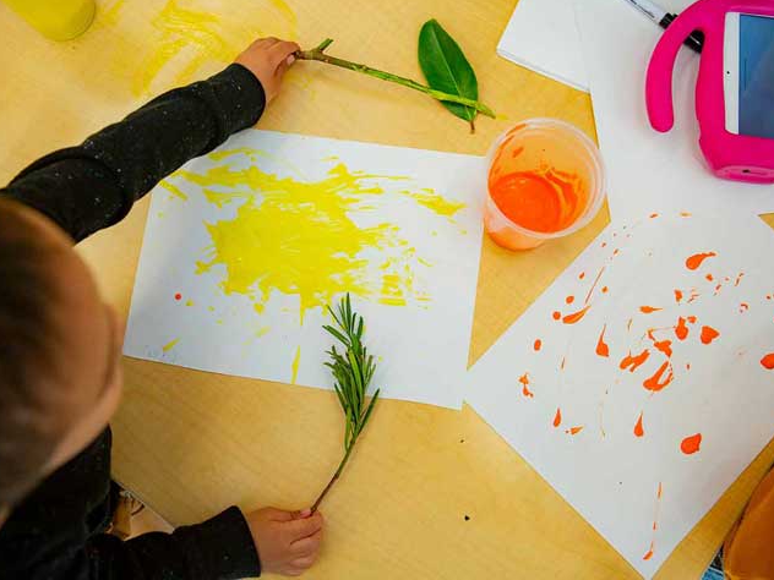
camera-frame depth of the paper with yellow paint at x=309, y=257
around 28.9 inches
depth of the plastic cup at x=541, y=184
around 28.9 inches
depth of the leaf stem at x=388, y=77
around 29.5 inches
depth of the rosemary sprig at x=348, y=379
around 27.5 inches
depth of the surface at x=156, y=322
around 28.9 inches
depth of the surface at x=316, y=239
around 29.0 inches
